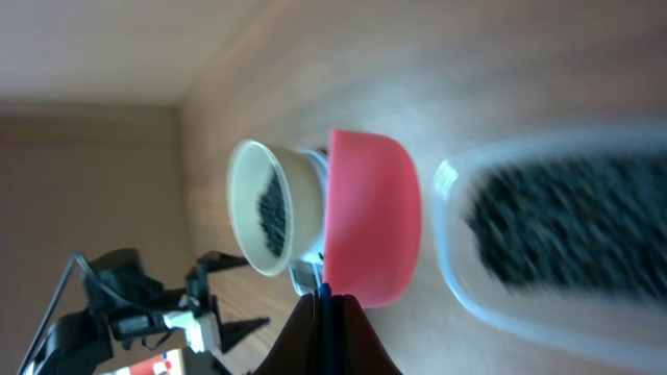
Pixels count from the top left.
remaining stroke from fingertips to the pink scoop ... 3.7 cm
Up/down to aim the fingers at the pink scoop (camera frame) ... up
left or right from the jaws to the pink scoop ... right
